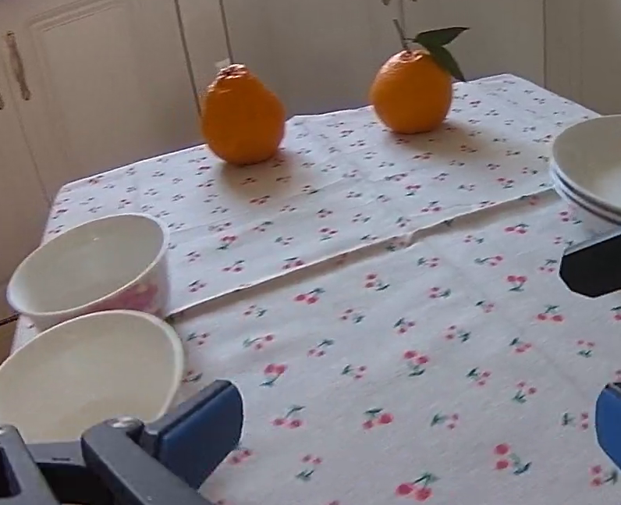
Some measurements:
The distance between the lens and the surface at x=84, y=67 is 105.8 centimetres.
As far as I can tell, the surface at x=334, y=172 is 51.0 centimetres from the camera.
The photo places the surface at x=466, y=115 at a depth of 58.1 centimetres.
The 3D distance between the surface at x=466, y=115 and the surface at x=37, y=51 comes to 86.9 centimetres.
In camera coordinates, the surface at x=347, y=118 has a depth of 62.0 centimetres.
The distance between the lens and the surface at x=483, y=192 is 43.6 centimetres.
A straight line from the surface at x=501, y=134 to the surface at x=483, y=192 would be 12.2 centimetres long.
